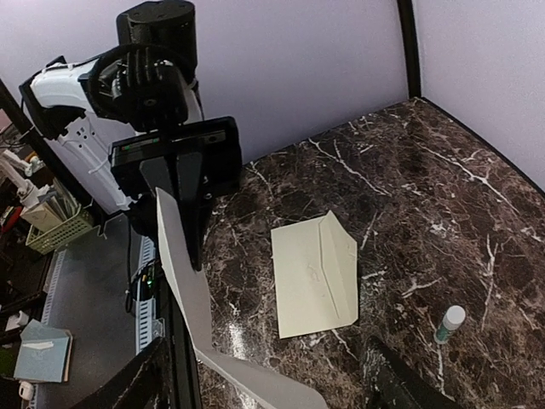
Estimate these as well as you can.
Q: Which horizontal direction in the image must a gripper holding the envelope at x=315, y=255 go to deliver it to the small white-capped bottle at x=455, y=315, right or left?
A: right
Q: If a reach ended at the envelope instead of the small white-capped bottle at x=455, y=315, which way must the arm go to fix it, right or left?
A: right
